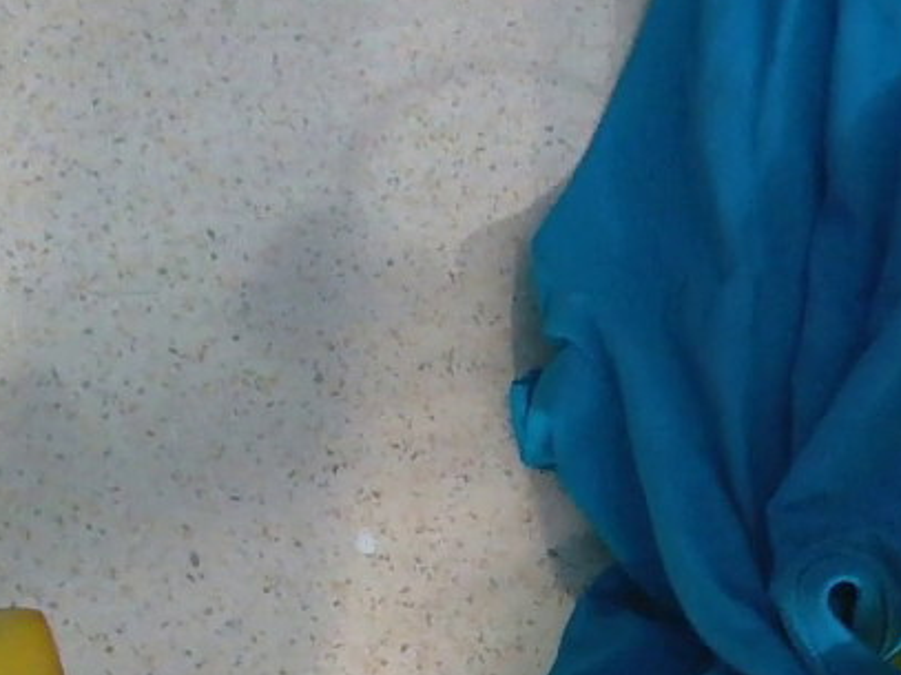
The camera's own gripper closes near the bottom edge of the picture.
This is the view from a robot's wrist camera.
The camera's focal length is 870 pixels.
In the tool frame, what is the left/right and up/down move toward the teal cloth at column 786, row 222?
In the end effector's frame, pointing the fingers straight at the teal cloth at column 786, row 222 calls for a shift of 5.3 inches right and 2.0 inches down.
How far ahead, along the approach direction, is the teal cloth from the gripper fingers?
The fingertips would come level with the teal cloth after a forward move of 11.8 inches.
